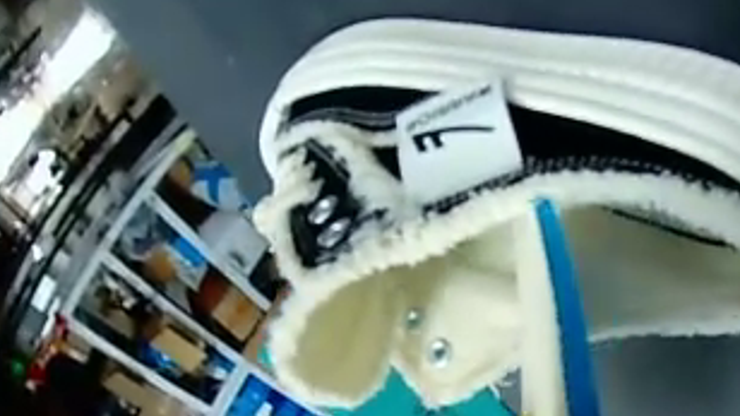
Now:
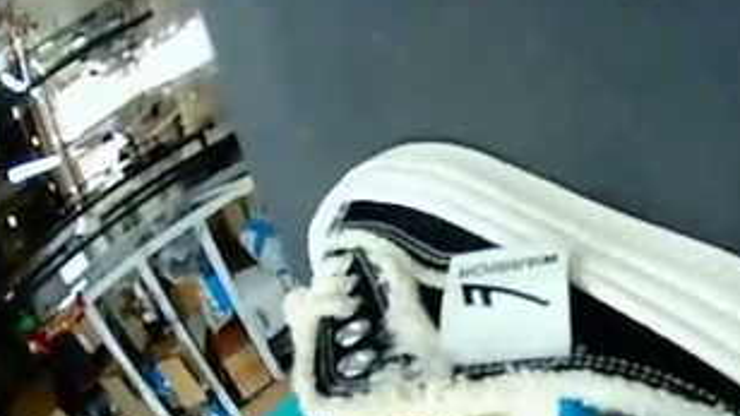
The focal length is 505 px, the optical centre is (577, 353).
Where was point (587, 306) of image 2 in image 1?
[528, 119]
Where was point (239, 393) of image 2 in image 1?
[235, 338]
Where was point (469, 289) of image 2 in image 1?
[419, 138]
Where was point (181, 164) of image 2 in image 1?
[114, 149]
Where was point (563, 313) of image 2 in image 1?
[508, 133]
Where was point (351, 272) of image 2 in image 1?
[308, 161]
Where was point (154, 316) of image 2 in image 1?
[134, 300]
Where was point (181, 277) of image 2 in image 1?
[148, 252]
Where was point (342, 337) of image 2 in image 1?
[314, 217]
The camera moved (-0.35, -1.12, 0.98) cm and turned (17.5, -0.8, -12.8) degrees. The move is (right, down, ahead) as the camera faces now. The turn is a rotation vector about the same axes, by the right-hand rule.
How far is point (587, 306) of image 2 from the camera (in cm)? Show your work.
Same point in image 1: (528, 119)
Lens distortion: too large to triangulate
Depth by eye ≈ 12.8 cm
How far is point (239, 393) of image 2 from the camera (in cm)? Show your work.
Same point in image 1: (235, 338)
Lens distortion: too large to triangulate
Depth by eye ≈ 258.8 cm
